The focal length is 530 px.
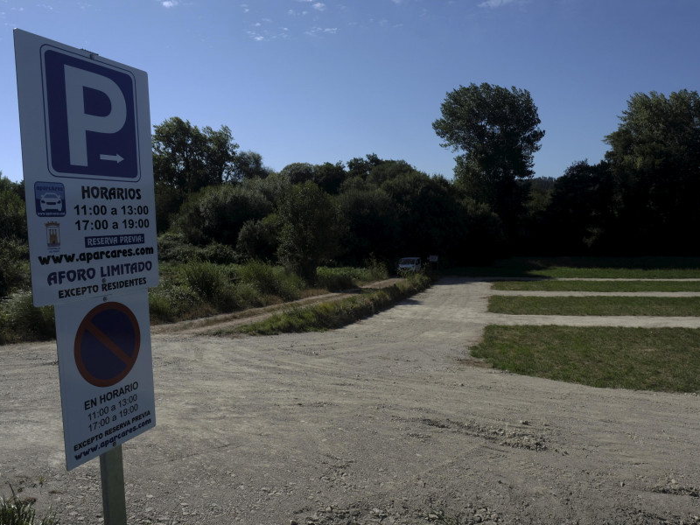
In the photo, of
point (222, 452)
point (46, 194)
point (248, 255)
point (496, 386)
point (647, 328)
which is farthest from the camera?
point (248, 255)

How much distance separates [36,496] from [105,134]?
3.29 metres

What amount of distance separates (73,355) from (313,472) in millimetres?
3209

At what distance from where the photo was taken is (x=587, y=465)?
5247 millimetres

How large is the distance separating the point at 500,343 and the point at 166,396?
9.30m

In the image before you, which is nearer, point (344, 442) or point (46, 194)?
point (46, 194)

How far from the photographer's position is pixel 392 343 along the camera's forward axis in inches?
521

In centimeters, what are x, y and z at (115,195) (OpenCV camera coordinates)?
(-101, -29, 228)

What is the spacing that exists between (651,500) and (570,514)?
0.84 m

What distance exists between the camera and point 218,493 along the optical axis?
428cm

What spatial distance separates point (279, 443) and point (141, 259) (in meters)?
3.60

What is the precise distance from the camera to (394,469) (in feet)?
16.1

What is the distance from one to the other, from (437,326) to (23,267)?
16.0 metres

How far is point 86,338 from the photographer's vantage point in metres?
2.10

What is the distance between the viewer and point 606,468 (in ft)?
17.0

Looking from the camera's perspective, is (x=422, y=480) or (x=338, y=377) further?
(x=338, y=377)

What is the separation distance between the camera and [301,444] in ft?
17.9

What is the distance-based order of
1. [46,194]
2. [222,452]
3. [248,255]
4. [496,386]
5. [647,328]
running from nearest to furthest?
[46,194], [222,452], [496,386], [647,328], [248,255]

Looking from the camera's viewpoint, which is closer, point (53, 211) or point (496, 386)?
point (53, 211)

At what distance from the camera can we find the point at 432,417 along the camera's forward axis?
6601 mm

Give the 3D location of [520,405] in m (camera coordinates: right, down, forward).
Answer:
(2.39, 2.02, 7.59)

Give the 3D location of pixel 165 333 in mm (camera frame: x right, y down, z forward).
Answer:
(-4516, 1748, 12956)

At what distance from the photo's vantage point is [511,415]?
274 inches
